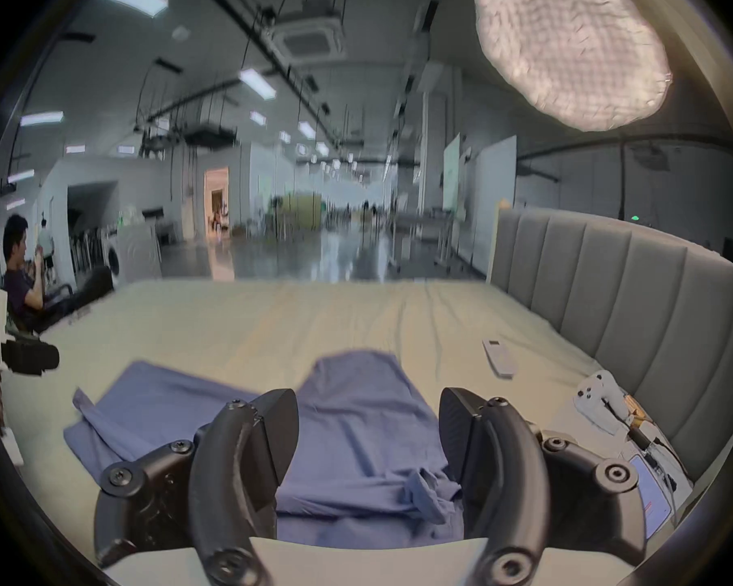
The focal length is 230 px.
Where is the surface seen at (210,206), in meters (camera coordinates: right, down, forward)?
(-5.029, -2.783, 5.993)

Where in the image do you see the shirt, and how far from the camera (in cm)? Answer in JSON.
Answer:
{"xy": [359, 464], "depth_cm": 25.3}

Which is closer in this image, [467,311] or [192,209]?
[467,311]

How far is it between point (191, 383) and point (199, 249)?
232.87 inches

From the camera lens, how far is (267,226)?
19.484 feet

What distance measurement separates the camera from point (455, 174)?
11.042ft

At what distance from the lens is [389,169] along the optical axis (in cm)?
631.3

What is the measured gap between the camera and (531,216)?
25.72 inches

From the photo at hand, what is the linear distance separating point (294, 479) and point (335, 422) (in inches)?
4.38

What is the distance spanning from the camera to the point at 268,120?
17.532 ft

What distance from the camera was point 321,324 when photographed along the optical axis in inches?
24.24

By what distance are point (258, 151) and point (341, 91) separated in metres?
3.12

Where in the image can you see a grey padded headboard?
(632, 317)

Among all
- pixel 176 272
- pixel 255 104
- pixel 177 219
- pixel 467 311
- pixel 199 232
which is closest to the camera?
pixel 467 311

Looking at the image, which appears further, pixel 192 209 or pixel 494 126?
pixel 192 209

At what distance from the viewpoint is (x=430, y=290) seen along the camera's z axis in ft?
2.89

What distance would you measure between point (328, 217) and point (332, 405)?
22.234 ft

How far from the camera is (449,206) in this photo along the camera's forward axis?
365.8 centimetres

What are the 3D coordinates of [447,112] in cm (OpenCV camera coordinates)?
(204.0, -461.9, 447.4)
